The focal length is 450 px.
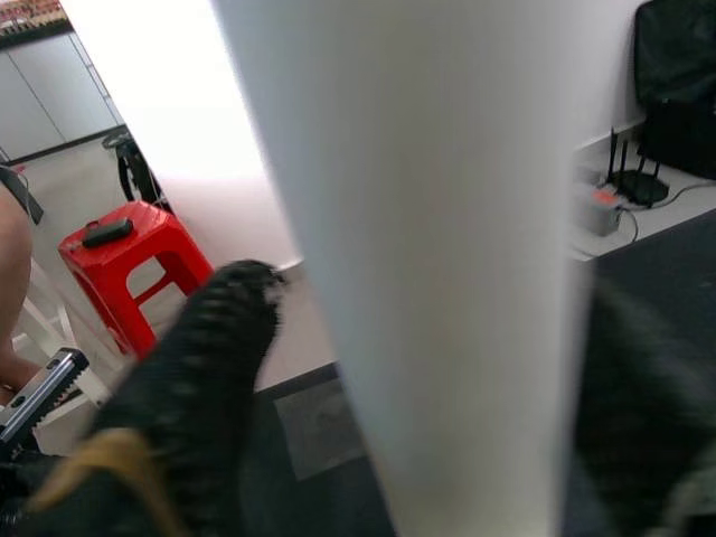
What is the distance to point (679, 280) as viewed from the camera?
0.889ft

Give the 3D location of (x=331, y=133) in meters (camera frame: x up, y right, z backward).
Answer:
(0.016, -0.003, -0.056)

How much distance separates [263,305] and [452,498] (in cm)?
4.7

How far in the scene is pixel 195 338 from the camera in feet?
0.24

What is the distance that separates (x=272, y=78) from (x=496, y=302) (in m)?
0.04

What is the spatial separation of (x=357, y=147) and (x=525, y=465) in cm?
5.3

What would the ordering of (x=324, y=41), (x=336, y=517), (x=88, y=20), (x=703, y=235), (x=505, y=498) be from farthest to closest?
1. (x=88, y=20)
2. (x=703, y=235)
3. (x=336, y=517)
4. (x=505, y=498)
5. (x=324, y=41)

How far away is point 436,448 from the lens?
0.07 metres

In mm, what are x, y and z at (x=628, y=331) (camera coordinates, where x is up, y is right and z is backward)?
(-10, 38, -64)

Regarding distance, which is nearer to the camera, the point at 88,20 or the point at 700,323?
the point at 700,323

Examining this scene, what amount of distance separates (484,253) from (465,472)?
35 millimetres

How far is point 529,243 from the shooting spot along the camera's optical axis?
2.43 inches

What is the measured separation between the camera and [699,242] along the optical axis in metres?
0.29

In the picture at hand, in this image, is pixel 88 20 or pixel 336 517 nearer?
pixel 336 517

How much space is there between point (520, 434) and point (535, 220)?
3.1 cm

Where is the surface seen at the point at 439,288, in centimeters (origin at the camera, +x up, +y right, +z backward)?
(-0.3, 1.1, -6.4)

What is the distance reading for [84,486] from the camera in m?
0.06

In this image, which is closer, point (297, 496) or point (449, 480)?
point (449, 480)

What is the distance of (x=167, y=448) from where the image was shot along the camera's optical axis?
0.07 m

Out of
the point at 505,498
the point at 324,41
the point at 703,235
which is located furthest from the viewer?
the point at 703,235

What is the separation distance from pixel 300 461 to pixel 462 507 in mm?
172

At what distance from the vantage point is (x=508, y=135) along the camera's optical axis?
0.181 feet

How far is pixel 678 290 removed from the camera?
26.6cm
